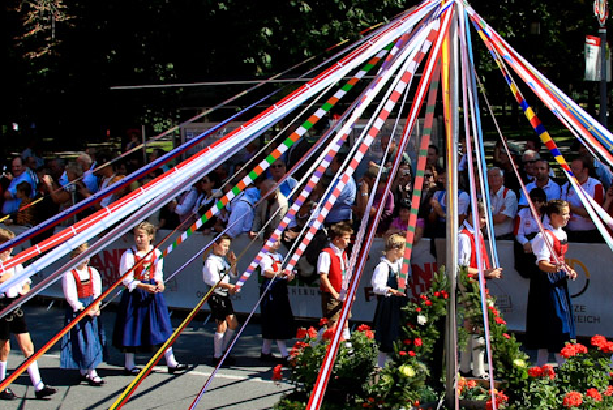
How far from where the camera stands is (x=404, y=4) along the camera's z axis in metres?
19.9

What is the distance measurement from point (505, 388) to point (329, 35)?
43.3ft

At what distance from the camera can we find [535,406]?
5.62 meters

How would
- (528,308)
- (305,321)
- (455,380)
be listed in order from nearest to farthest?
1. (455,380)
2. (528,308)
3. (305,321)

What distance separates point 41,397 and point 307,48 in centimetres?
1073

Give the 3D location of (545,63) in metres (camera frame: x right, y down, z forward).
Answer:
(6.66, -3.94, 27.43)

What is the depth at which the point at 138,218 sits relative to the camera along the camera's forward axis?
19.6 feet

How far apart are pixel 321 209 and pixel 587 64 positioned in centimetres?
495

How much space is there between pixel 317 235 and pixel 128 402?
3.03 meters

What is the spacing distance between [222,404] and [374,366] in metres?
2.60

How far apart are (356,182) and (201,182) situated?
2116 mm

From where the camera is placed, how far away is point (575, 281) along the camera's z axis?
33.1 feet

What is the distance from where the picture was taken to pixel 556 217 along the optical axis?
350 inches

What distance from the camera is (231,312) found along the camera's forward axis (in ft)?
32.4

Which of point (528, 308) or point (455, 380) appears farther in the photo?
point (528, 308)

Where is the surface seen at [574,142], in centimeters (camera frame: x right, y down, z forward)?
(648, -150, 2374)

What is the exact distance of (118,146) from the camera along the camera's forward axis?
21700 mm

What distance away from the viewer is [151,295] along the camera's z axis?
9654mm

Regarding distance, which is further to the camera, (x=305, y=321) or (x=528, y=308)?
(x=305, y=321)

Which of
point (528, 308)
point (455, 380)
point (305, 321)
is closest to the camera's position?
point (455, 380)

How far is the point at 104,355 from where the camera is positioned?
10.6 metres

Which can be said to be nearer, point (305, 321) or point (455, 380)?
point (455, 380)

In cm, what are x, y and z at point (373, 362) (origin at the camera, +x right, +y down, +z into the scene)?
(42, 99, 627)
